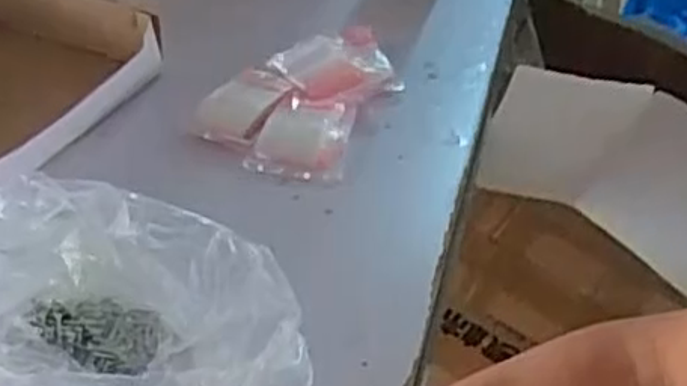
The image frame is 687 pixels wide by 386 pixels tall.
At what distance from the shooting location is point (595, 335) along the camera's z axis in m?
0.402

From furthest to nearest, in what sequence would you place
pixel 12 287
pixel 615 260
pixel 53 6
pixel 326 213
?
1. pixel 615 260
2. pixel 53 6
3. pixel 326 213
4. pixel 12 287

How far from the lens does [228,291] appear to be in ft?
1.811

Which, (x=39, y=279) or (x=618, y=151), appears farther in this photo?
(x=618, y=151)

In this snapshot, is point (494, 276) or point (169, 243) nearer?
point (169, 243)

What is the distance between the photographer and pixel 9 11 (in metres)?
0.894

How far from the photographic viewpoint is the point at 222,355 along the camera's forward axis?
52.2cm

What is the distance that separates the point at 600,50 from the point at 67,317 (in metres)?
0.918

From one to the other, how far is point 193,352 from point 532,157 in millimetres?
530

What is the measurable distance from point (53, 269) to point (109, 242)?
0.128 feet

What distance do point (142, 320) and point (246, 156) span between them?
194mm

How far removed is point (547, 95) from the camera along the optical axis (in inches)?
34.78

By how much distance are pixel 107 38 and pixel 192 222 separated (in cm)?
36.3

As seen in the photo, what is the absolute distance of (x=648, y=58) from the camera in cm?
131.3

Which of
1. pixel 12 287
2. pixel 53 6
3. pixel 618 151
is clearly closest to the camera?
pixel 12 287

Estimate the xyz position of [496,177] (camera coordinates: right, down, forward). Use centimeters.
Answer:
(15.6, -1.7, 96.9)

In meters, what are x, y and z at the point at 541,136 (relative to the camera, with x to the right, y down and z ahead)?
(0.193, -0.056, 0.929)

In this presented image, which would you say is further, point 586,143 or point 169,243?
point 586,143

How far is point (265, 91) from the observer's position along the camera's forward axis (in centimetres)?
79.0

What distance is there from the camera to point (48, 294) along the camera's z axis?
561 mm

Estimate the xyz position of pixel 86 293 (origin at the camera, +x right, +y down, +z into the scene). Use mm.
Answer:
(-162, 63, 569)

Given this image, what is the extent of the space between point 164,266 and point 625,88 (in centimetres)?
54.2

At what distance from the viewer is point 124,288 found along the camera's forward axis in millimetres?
582
